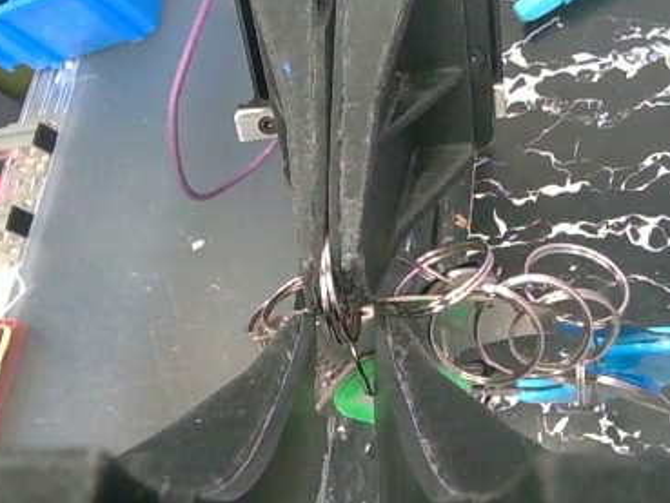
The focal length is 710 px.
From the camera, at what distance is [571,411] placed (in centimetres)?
47.8

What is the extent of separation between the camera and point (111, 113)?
83.7 cm

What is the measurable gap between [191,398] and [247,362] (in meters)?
0.064

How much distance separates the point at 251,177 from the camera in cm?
69.3

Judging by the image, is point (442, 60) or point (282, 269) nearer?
point (442, 60)

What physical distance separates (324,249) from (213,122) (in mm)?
633

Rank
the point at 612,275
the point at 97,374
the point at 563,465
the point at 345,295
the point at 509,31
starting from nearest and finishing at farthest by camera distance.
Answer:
1. the point at 563,465
2. the point at 345,295
3. the point at 612,275
4. the point at 509,31
5. the point at 97,374

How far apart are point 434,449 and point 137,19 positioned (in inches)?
33.01

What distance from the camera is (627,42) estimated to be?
548mm

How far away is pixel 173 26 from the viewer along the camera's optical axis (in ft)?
2.740

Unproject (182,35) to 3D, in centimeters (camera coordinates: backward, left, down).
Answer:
(-82.2, 17.6, -25.0)

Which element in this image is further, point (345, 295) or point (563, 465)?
point (345, 295)

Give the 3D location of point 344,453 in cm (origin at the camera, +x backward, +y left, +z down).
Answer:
(-55.0, -0.7, 15.4)

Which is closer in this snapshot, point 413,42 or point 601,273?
point 413,42

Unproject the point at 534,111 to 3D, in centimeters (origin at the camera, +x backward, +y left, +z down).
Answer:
(-56.7, -16.1, -11.2)

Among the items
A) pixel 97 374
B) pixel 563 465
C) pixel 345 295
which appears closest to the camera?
pixel 563 465

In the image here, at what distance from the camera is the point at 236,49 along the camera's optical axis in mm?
768

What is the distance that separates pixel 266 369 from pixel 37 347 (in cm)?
72.3

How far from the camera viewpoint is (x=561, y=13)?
0.585 meters

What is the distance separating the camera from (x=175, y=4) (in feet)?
2.790

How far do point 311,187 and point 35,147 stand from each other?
2.658 ft

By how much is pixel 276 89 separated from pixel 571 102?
1.482ft

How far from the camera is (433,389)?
0.333ft
